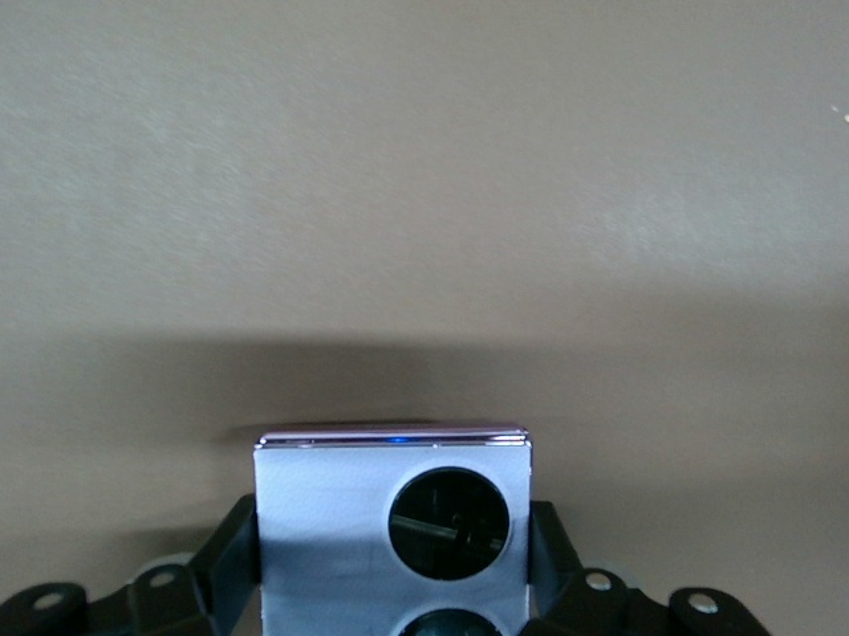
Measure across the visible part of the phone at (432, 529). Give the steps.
Physical size ≈ 7.1 cm
Edge pixels: (259, 529), (528, 529)
Apparent size = 528 − 259 = 269 px
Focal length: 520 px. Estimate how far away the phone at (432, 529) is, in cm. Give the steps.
Distance = focal length × physical size / apparent size = 520 × 7.1 / 269 = 13.7 cm
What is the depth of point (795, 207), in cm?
20.3
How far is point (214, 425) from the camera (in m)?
0.148
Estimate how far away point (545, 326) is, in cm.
17.5
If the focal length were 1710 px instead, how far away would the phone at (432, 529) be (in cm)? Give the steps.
Distance = focal length × physical size / apparent size = 1710 × 7.1 / 269 = 45.1 cm
